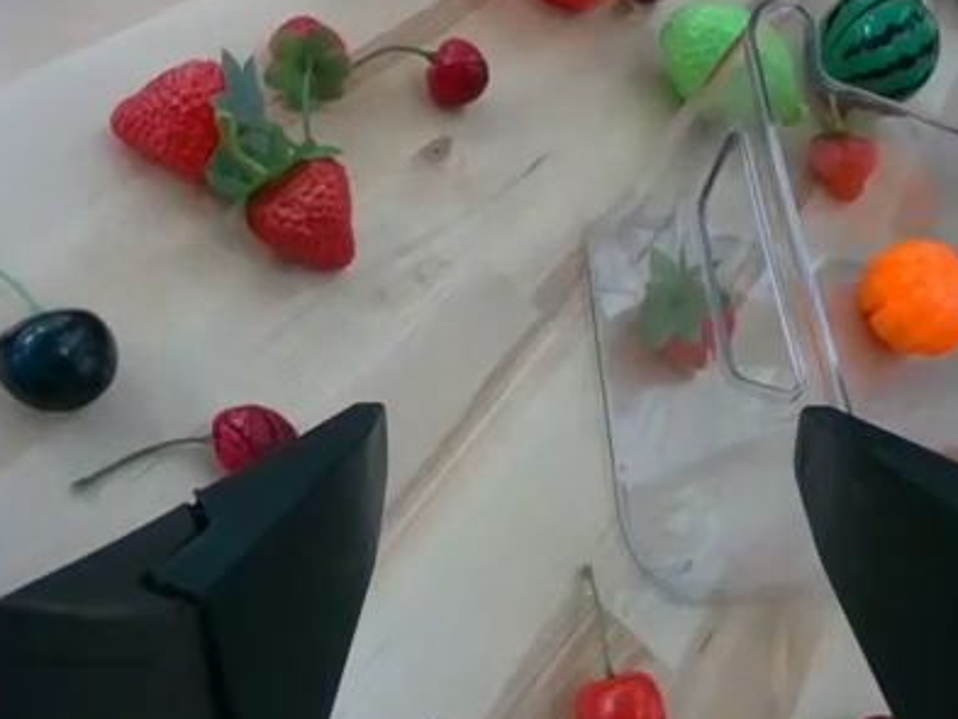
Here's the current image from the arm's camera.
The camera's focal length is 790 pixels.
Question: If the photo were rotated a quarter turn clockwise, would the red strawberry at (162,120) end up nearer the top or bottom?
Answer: top

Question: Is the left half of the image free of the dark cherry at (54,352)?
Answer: no

